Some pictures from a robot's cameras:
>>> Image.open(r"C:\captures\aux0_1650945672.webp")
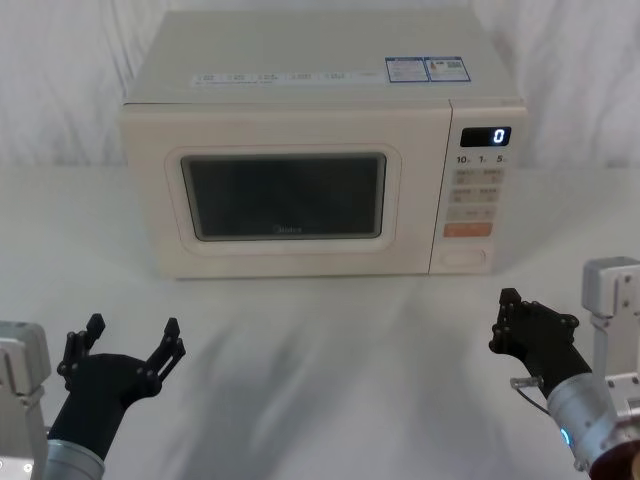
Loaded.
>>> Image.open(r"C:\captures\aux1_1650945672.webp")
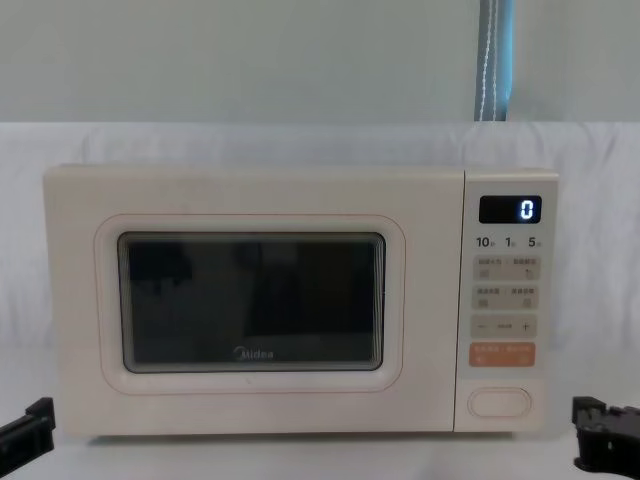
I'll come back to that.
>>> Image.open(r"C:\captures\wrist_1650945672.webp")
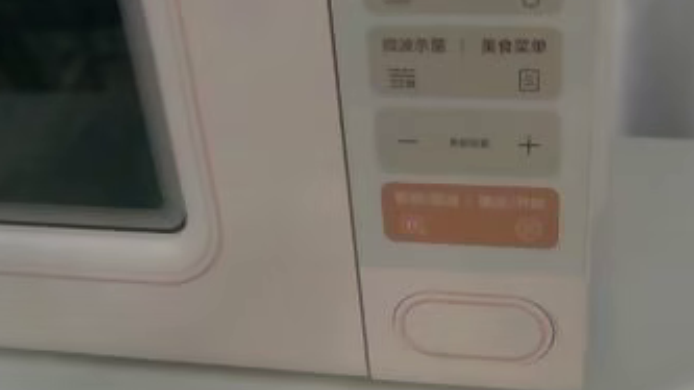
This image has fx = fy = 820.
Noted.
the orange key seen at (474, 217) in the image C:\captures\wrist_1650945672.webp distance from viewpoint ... 272 mm
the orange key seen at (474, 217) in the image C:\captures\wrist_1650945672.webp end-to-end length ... 59 mm
